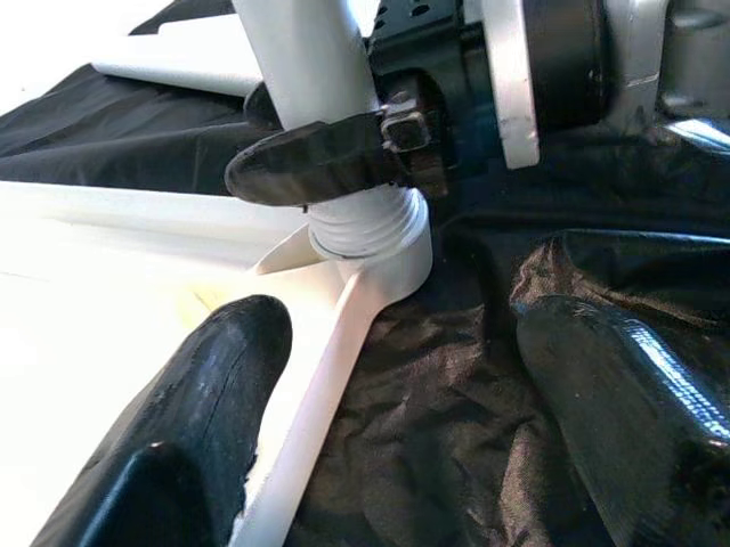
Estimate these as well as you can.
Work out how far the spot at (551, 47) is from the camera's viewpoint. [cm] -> 11.8 centimetres, roughly.
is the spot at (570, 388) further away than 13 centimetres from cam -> Nope
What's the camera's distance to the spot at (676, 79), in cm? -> Maybe 11.9 centimetres.
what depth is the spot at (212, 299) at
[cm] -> The depth is 21.0 centimetres.
